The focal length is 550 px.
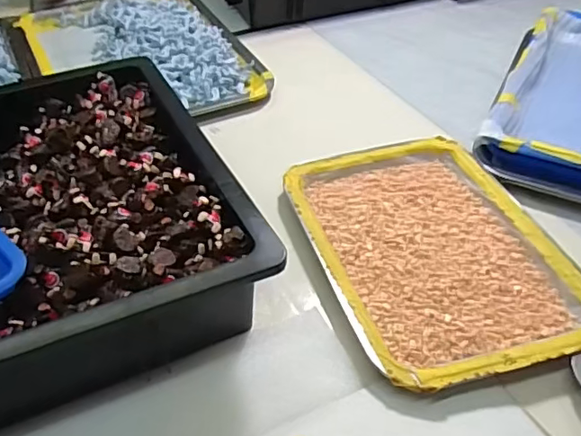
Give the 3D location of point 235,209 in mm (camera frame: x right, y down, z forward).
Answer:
(-40, -6, 390)

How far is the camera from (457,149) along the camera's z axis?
56.9cm

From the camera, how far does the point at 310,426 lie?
35.6cm

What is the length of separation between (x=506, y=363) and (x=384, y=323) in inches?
3.42

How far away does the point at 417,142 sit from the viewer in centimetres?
57.8

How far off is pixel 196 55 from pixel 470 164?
0.358 meters

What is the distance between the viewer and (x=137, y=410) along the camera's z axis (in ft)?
1.158

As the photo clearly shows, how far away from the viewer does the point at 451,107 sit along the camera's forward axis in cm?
68.4

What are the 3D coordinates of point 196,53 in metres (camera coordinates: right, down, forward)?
(-0.119, -0.206, 0.698)

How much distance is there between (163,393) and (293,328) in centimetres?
10.8

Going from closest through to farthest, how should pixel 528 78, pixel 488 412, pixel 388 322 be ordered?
pixel 488 412 < pixel 388 322 < pixel 528 78

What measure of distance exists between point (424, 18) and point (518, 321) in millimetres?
545

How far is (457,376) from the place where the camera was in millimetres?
374

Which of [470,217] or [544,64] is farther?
[544,64]

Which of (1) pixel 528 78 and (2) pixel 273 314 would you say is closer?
(2) pixel 273 314

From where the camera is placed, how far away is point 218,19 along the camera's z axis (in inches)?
31.57

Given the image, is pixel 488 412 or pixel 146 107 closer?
pixel 488 412

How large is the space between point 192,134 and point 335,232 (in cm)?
15.0

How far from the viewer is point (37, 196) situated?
0.431m

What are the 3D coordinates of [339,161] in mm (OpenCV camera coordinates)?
(48, -56, 556)

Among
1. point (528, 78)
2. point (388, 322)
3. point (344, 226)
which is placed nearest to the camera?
point (388, 322)

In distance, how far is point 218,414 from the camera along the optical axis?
1.173 feet

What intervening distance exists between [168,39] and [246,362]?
493 mm
